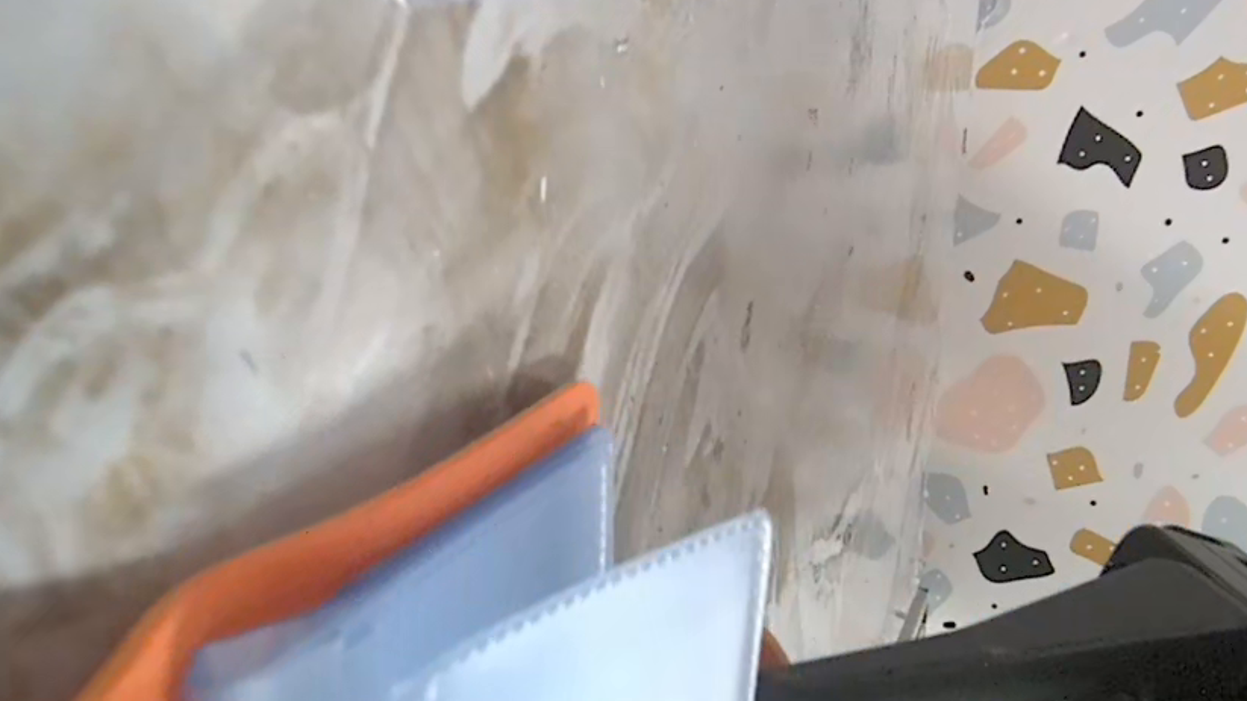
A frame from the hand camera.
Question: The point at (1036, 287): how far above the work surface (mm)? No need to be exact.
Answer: 40

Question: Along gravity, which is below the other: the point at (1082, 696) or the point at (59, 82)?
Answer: point at (59, 82)

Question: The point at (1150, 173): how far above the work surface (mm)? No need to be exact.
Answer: 89

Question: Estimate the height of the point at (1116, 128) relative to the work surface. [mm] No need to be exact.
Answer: 69

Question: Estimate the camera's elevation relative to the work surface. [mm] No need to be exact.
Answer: 57

